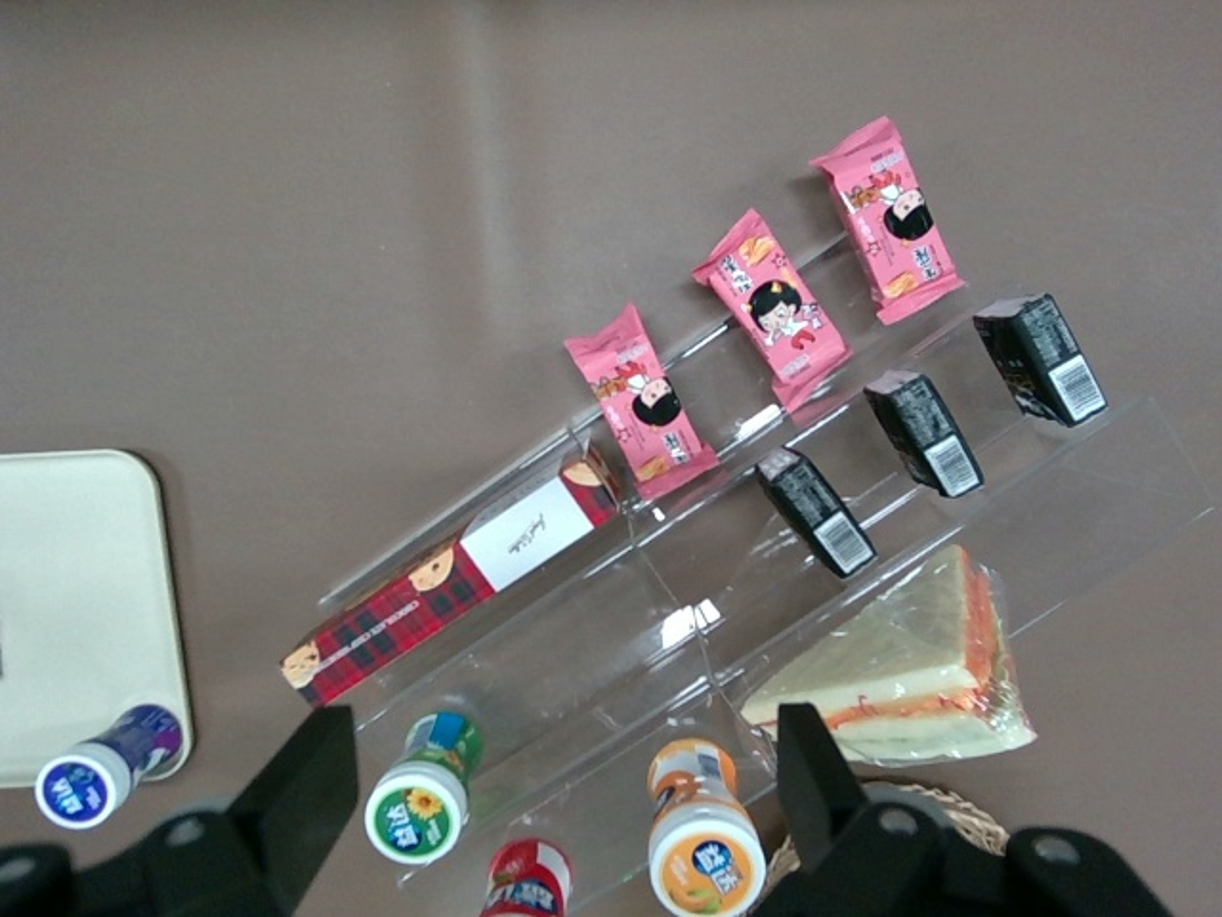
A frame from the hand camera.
Operator: Tell me the distance between the camera and the long red plaid cookie box at pixel (562, 505). Measure in centimeters. Just the number.
Robot: 44.7
Operator: Does the long red plaid cookie box at pixel (562, 505) fit in 3 cm of space side to side?
Robot: No
Operator: What size is the long red plaid cookie box at pixel (562, 505) along its longest edge, in centimeters? Just the number.
Robot: 24.5
